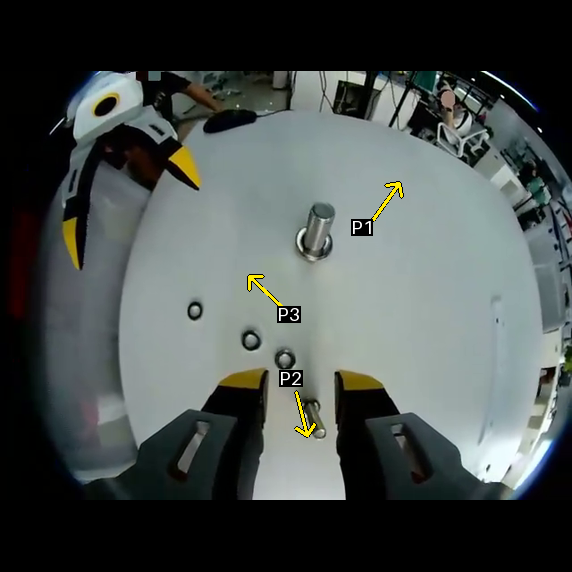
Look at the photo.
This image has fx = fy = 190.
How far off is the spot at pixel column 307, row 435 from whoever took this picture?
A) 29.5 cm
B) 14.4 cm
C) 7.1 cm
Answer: B) 14.4 cm
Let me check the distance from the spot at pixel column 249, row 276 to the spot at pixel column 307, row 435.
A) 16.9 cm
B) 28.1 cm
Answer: A) 16.9 cm
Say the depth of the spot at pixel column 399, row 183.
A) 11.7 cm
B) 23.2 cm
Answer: B) 23.2 cm
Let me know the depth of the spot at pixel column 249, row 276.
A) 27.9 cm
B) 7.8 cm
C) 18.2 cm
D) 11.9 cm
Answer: C) 18.2 cm
